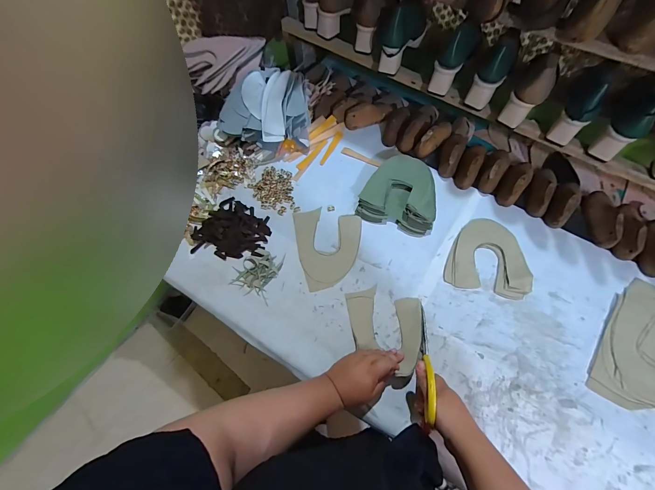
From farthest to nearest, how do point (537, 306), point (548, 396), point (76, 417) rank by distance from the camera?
point (76, 417) > point (537, 306) > point (548, 396)

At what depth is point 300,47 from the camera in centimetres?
98.4

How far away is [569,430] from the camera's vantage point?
0.514m

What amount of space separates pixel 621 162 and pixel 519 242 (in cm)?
25.6

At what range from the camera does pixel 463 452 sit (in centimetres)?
39.7

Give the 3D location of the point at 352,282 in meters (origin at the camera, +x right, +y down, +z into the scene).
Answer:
(0.055, 0.080, 0.646)

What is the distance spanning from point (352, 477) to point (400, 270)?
1.429 feet

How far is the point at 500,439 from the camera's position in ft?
1.691

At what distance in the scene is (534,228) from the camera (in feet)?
2.239

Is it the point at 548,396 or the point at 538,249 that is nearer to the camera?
the point at 548,396

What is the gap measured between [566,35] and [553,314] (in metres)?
0.502

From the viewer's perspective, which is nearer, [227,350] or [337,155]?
[337,155]

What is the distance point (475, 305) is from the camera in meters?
0.616

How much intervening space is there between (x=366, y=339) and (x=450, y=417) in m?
0.194

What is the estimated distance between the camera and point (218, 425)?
1.161 ft

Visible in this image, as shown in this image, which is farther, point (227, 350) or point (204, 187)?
point (227, 350)

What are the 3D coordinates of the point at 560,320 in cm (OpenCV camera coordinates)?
(46.4, 15.0, 59.6)

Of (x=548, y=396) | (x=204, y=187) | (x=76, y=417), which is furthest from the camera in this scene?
(x=76, y=417)

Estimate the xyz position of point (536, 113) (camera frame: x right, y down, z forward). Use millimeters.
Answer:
(675, -426, 970)

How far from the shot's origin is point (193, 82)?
2.598ft

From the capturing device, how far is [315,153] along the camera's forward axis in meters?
0.805

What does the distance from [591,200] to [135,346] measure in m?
1.738

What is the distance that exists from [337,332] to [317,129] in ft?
1.760
